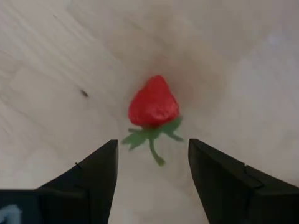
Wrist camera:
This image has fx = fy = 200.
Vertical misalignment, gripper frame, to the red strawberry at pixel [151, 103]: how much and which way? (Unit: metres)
up: 0.018 meters
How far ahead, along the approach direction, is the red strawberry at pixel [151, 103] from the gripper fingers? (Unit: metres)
~0.021 meters
